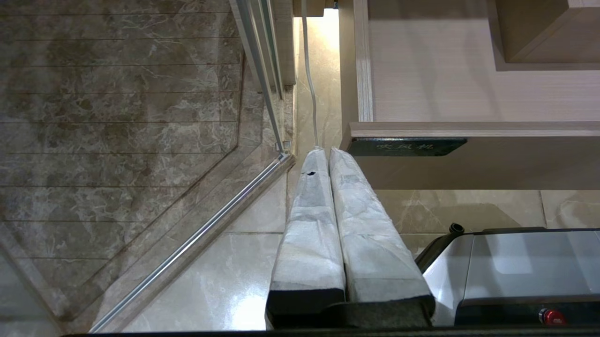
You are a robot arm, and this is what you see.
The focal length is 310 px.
> Next, the distance between the point at x=169, y=309 and the point at x=221, y=285. Measure in cm. Return JSON.
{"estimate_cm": 10.2}
> What's the straight distance from the point at x=402, y=93 over to the point at x=391, y=154 (cm)? Return JSON.
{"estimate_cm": 21.5}
> does the point at x=169, y=309 exceed 100 centimetres in distance from the camera
Return JSON.
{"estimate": false}
> Estimate the distance between the camera and the point at x=221, y=285. Measure in cm. Return JSON.
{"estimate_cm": 57.8}
> the point at x=402, y=93 or the point at x=56, y=180 nearer to camera
Return JSON.
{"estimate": "point at x=402, y=93"}
